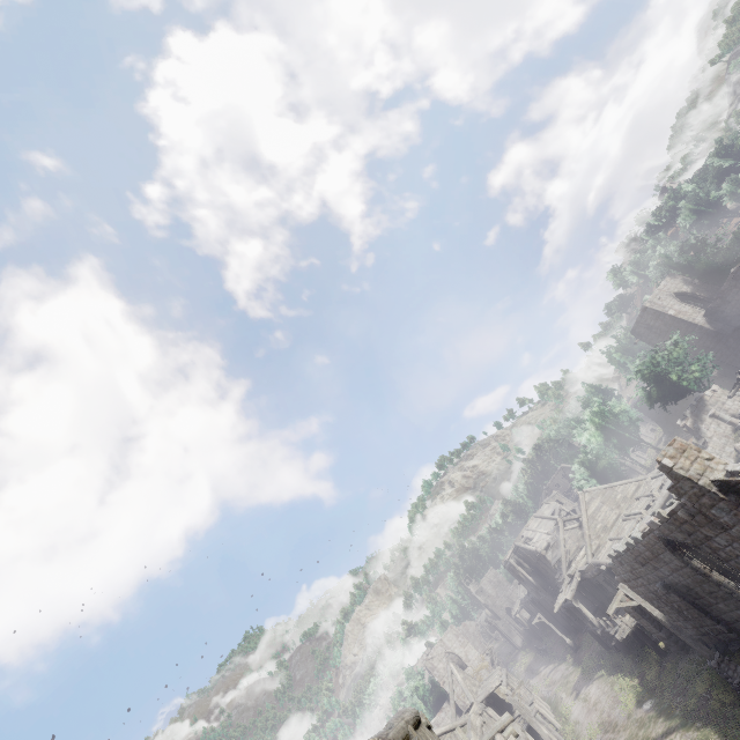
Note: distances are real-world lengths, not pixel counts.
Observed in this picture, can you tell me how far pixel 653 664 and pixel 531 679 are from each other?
3645 centimetres

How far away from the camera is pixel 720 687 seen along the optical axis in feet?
50.5

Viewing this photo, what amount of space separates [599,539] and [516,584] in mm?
54361

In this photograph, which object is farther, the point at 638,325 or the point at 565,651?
the point at 565,651

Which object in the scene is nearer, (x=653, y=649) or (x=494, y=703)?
(x=653, y=649)

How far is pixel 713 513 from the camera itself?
1219 centimetres

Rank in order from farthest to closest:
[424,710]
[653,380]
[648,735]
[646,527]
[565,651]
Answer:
[424,710] → [565,651] → [653,380] → [648,735] → [646,527]

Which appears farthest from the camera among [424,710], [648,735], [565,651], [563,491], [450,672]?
[563,491]

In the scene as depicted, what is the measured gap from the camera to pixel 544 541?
43844mm

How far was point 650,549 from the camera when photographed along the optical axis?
1662 centimetres

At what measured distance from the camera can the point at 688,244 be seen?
129 ft

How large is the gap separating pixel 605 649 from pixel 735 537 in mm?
27075

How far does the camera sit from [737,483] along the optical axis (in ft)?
36.7

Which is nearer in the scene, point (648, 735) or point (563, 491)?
point (648, 735)

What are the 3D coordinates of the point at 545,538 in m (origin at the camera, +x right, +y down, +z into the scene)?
(20.82, 19.99, 43.97)

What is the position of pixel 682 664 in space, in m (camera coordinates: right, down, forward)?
(16.06, 15.11, 19.00)

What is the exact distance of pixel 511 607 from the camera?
228ft

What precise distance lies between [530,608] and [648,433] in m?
32.9

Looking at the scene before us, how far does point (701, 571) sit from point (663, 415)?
34393 millimetres

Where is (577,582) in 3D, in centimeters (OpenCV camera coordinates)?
(1704, 1742, 3038)

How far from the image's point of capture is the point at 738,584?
14.5 metres

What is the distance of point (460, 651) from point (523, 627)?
92.4 feet

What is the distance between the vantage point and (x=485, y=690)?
3039cm
